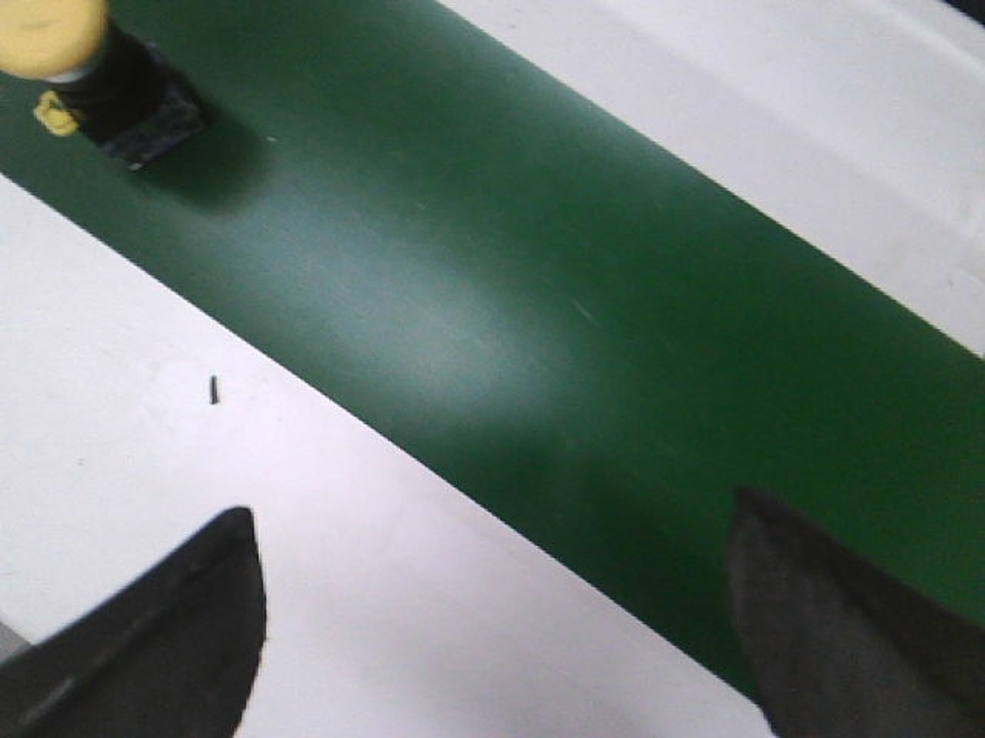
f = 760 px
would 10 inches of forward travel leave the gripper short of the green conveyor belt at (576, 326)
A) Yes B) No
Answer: B
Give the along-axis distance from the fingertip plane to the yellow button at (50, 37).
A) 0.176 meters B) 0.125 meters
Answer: B
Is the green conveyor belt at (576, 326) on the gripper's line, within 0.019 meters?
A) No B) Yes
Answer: A
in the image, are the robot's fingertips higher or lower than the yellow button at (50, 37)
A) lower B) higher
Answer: A
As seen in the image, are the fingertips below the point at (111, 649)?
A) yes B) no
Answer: B
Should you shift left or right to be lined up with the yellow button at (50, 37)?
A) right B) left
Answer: B
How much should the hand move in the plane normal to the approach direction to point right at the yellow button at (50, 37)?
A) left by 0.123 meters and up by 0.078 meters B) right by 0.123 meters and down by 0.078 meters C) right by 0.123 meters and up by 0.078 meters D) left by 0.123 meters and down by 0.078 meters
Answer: A
